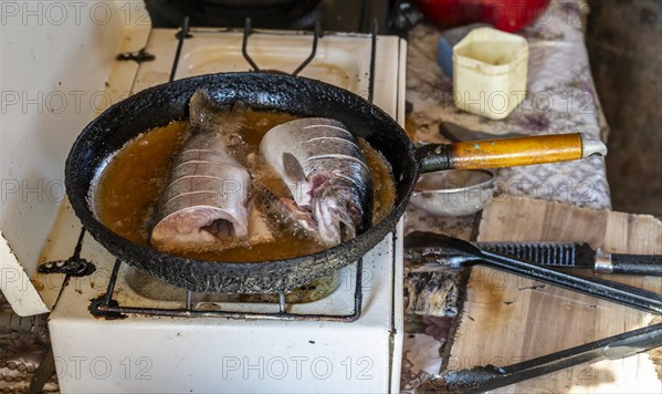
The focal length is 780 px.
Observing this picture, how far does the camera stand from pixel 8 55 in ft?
3.84

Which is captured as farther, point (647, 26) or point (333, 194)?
point (647, 26)

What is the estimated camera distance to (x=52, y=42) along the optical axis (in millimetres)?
1317

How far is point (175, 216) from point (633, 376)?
0.74 meters

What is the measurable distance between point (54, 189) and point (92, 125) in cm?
16

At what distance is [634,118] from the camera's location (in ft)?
7.71

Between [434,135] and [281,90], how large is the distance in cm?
44

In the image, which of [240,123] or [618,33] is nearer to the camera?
[240,123]

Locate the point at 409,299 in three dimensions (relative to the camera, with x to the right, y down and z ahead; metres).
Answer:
(0.13, 0.17, 1.32)

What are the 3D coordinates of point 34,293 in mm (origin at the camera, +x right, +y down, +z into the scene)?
(-430, 140, 1136)

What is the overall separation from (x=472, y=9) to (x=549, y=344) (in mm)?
889

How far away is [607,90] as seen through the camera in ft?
7.85

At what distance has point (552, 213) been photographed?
1457 mm

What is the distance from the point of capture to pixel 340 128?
1204 mm

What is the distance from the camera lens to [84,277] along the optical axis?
118cm

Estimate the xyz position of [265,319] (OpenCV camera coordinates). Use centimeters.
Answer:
(-9, 17, 110)

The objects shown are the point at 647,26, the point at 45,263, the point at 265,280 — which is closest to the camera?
the point at 265,280

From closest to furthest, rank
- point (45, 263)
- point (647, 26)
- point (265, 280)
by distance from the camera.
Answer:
1. point (265, 280)
2. point (45, 263)
3. point (647, 26)

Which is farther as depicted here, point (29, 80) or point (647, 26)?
point (647, 26)

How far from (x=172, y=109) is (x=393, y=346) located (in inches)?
21.5

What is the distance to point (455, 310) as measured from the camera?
51.1 inches

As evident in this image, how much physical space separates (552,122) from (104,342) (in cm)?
104

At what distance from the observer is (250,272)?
3.20 ft
